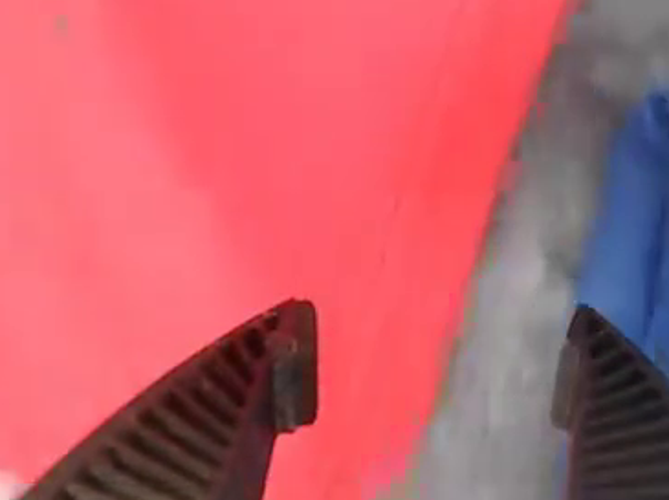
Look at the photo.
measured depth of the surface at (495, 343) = 18 cm
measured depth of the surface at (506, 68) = 16 cm
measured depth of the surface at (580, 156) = 17 cm
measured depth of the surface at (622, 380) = 11 cm
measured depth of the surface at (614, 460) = 9 cm
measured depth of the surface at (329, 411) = 18 cm
